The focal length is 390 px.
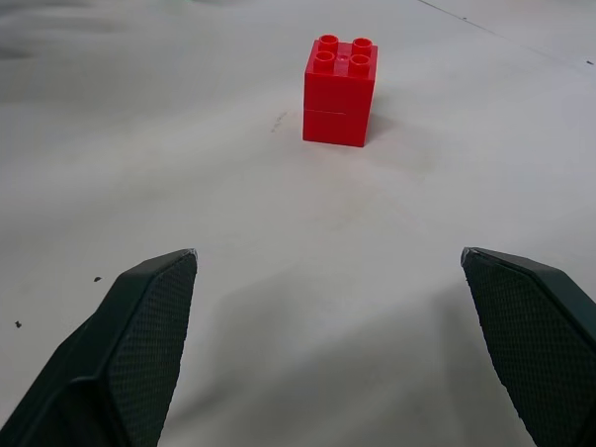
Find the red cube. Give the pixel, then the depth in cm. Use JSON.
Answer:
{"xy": [340, 90], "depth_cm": 17.8}

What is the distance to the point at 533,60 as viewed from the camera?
266 millimetres

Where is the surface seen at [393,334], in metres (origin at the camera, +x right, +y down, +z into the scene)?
(0.031, 0.036, 0.126)

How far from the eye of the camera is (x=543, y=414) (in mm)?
71

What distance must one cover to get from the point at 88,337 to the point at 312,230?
106mm

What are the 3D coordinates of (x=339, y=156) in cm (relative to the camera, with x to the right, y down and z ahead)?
(2.0, -3.3, 19.2)

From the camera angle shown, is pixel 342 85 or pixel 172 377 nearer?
pixel 172 377

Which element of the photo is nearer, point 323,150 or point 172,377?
point 172,377

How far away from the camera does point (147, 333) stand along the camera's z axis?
2.69 inches

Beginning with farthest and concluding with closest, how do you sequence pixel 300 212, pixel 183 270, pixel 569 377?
pixel 300 212 → pixel 183 270 → pixel 569 377

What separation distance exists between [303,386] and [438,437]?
0.038 m

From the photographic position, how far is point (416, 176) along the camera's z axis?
183 mm

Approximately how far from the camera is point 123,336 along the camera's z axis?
61 millimetres

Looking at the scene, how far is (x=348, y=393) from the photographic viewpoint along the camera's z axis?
0.374ft

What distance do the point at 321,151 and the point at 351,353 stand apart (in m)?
0.105

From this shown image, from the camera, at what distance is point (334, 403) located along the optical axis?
112 millimetres

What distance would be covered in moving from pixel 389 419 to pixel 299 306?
4.4 centimetres

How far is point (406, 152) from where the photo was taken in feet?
0.640
